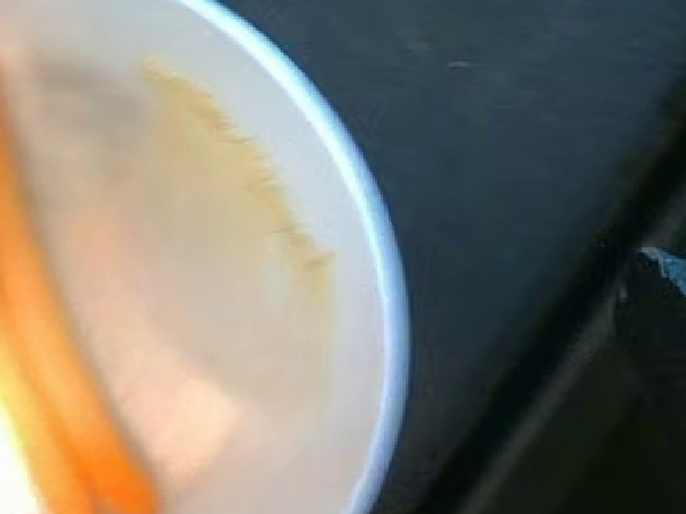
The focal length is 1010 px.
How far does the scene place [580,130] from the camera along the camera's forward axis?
0.673ft

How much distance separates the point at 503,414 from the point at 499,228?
1.49 inches

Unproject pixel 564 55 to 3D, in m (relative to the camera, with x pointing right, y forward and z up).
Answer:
(0.041, 0.201, 0.038)

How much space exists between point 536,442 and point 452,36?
0.083m

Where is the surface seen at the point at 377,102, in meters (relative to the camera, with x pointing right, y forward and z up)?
(0.006, 0.194, 0.029)

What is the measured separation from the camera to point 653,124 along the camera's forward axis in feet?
0.684

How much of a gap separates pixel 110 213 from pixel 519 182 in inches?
3.15

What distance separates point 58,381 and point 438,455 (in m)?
0.080

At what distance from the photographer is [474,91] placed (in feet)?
0.651

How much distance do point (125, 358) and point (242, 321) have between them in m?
0.024

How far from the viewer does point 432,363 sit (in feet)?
0.675

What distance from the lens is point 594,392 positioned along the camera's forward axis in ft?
0.702

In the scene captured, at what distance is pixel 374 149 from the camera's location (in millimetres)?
196

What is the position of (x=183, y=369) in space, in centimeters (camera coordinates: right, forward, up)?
(-3.0, 18.4, -2.1)

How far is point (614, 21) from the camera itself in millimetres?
203

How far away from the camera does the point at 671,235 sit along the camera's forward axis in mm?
211

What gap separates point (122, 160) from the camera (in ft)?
0.581

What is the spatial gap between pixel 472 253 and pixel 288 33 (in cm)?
5.6
